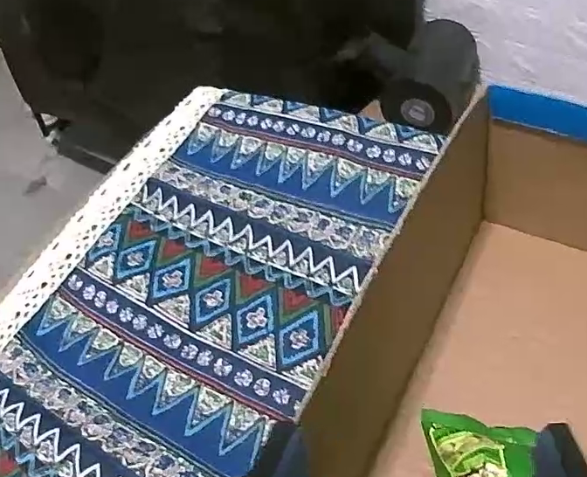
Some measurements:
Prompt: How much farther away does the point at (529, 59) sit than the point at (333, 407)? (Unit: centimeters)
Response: 66.3 centimetres

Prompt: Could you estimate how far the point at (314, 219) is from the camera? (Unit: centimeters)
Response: 39.6 centimetres

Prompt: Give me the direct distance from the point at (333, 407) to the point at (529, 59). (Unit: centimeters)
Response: 86.6 centimetres

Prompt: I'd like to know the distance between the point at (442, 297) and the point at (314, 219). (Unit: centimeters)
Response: 12.4 centimetres

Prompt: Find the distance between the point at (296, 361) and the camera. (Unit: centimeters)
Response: 32.8 centimetres

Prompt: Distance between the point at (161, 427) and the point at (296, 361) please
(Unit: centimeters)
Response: 9.5 centimetres

